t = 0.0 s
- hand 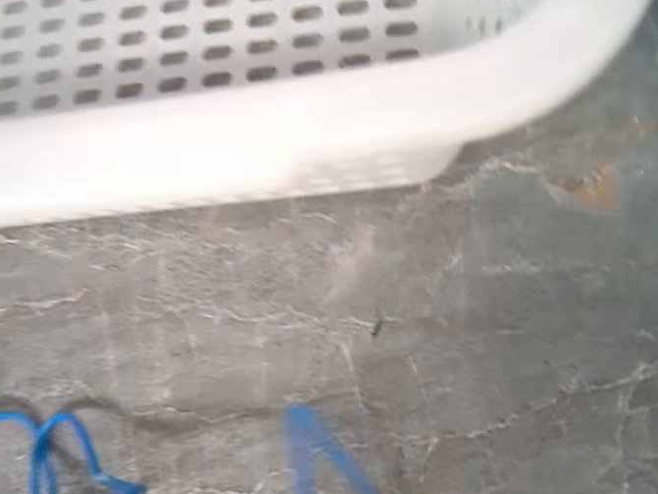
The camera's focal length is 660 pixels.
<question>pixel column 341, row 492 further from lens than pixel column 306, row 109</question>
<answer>Yes.</answer>
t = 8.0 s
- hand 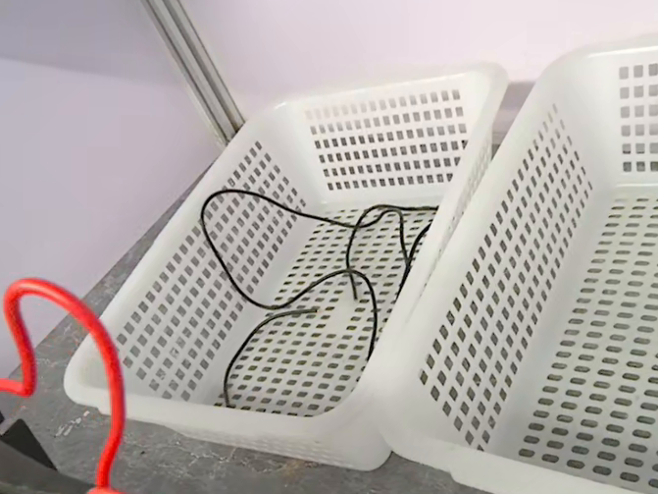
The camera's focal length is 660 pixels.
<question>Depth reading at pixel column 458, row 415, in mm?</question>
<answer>384</answer>
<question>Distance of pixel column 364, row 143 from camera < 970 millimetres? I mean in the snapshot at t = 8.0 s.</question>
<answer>Yes.</answer>
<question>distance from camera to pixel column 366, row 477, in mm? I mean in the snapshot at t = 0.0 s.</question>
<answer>189</answer>
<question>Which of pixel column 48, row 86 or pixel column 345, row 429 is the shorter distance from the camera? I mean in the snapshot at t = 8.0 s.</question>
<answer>pixel column 345, row 429</answer>
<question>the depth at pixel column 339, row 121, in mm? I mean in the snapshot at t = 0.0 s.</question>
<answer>107</answer>
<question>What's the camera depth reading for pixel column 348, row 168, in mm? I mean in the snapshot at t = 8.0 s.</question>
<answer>667</answer>
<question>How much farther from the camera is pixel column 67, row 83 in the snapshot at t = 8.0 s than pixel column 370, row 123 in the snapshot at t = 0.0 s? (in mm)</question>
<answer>723</answer>
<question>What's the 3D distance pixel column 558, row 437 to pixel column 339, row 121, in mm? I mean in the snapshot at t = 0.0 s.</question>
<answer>120</answer>
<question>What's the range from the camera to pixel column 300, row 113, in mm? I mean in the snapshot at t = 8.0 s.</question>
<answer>668</answer>
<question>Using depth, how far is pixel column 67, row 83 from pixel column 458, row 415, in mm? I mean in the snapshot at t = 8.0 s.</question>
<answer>644</answer>
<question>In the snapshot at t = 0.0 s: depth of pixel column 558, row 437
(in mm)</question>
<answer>180</answer>
